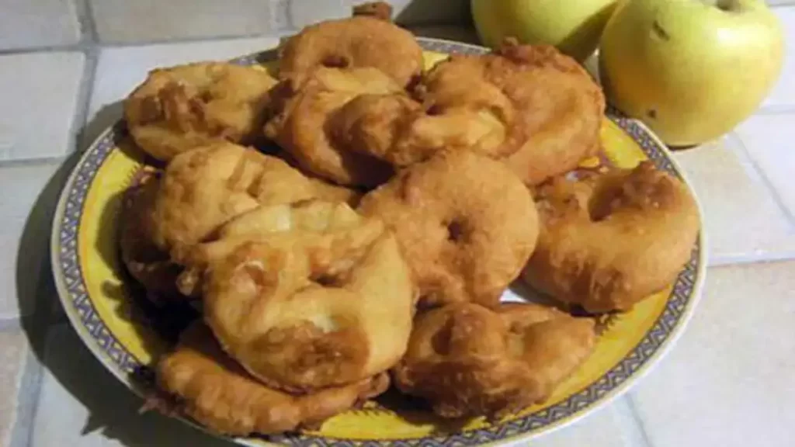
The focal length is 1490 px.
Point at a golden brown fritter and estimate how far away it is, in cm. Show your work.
Pixel: (245, 395)
Opposite edges: (157, 373), (379, 393)
Apparent span = √((379 − 157)² + (393 − 373)²) = 223 px
Real span ≈ 8.0 cm
Depth = focal length × real span / apparent span = 1490 × 8.0 / 223 = 53.5 cm
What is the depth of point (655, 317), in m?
0.59
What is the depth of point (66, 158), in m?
0.70
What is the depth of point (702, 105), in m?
0.69
